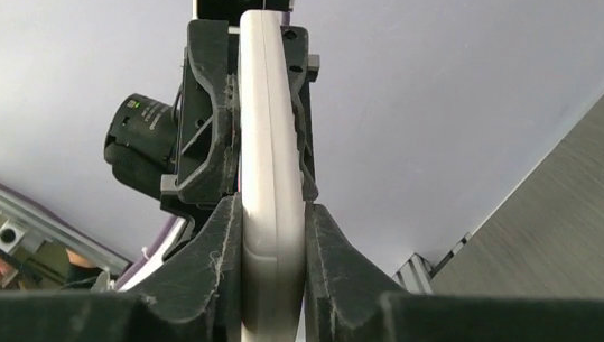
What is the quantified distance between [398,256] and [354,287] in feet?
2.507

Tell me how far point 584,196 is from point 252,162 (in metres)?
0.566

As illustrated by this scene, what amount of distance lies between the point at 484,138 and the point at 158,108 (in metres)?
0.563

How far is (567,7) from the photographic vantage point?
26.77 inches

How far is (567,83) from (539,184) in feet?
0.571

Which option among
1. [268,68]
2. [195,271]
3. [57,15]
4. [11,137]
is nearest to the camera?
[195,271]

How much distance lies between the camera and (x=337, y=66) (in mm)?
705

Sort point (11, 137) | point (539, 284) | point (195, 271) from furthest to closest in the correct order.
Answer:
point (11, 137), point (539, 284), point (195, 271)

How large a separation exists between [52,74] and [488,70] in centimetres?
64.1

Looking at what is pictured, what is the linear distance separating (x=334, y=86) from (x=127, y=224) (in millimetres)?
406

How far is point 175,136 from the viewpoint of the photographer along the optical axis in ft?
1.064

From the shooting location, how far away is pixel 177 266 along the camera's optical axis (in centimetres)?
9.5

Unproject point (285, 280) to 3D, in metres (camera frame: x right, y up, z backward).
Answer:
(-0.004, -0.026, -0.116)

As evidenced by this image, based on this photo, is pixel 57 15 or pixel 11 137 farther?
pixel 11 137

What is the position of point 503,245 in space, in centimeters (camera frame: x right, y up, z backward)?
(26.7, -9.8, -65.3)

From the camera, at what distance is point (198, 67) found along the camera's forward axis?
0.759 feet

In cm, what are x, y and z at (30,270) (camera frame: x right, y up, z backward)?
(-37.4, -13.7, -65.5)

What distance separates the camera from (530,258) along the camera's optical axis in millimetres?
598

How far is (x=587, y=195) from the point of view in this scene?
57.8 centimetres

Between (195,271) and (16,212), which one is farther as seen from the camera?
(16,212)

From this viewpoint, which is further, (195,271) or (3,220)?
(3,220)

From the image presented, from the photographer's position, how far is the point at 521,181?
0.770m

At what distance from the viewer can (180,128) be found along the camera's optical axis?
24.7 cm
